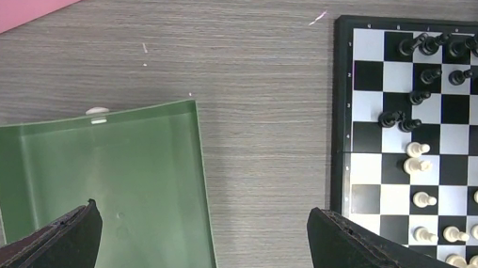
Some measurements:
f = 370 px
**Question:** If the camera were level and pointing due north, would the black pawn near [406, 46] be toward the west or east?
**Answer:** East.

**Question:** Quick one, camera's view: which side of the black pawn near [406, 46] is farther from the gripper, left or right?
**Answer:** Right.

